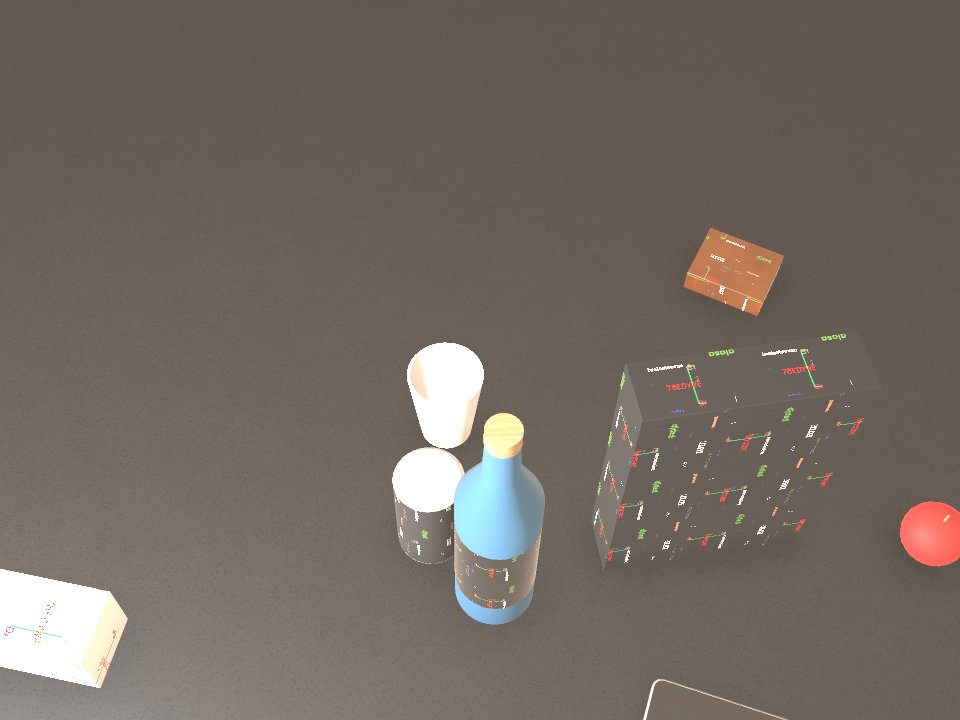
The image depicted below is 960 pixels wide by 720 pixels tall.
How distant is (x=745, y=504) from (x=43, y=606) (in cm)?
63.8

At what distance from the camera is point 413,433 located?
1198 mm

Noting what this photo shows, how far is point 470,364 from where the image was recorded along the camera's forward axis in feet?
3.75

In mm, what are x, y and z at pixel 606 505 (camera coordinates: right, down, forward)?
(117, 135, 1056)

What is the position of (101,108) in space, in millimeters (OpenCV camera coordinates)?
(-484, -322, 1458)

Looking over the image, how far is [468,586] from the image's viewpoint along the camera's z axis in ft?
3.38

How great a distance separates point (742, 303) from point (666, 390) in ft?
1.41

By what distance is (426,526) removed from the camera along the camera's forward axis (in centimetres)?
104.2

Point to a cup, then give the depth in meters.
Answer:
[445,384], 1.186 meters

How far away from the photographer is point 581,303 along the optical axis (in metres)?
1.29

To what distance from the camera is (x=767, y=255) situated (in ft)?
4.27

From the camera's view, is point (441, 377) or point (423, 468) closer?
point (423, 468)

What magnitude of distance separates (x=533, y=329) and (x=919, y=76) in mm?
669

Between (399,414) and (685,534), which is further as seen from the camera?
(399,414)

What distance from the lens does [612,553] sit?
1081 mm

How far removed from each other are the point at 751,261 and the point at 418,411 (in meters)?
0.43

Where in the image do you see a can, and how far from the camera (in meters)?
(426, 503), 1.017 meters

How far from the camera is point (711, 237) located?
1316 mm

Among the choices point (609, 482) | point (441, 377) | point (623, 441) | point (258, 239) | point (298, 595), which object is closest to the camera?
point (623, 441)
